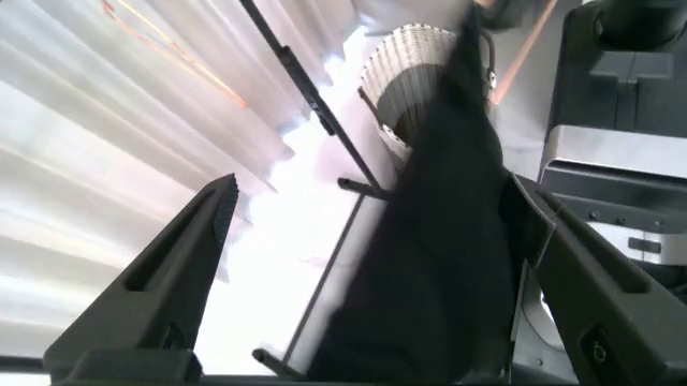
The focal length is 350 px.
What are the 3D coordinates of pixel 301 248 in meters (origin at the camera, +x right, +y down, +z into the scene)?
(-0.153, 0.217, 1.382)

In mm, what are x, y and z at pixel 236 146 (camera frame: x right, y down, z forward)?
(-431, -196, 1462)

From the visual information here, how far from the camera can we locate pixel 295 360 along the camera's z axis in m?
1.180

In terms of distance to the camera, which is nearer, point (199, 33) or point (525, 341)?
point (525, 341)

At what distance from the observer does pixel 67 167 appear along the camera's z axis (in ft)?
3.178

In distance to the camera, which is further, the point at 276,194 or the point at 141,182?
the point at 276,194

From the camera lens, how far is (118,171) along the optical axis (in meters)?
1.086

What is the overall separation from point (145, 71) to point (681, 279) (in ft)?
4.191

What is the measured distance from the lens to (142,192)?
1166mm

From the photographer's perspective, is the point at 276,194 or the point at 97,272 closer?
the point at 97,272

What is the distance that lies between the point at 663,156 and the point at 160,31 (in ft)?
4.084

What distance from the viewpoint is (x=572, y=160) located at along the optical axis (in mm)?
390

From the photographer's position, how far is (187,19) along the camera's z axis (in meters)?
1.154

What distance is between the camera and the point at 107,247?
110.9 cm

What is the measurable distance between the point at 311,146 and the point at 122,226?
2.648ft

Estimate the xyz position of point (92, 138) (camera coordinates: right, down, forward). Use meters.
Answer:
(-0.713, -0.157, 1.003)

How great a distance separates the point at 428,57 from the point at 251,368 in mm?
1217

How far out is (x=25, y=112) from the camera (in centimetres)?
86.4

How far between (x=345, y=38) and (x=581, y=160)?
167.5cm

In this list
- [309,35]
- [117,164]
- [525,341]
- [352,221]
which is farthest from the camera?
[309,35]

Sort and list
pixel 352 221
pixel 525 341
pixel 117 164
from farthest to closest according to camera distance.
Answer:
pixel 352 221 > pixel 117 164 > pixel 525 341

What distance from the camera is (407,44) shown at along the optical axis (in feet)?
3.631

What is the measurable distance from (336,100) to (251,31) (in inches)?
18.95
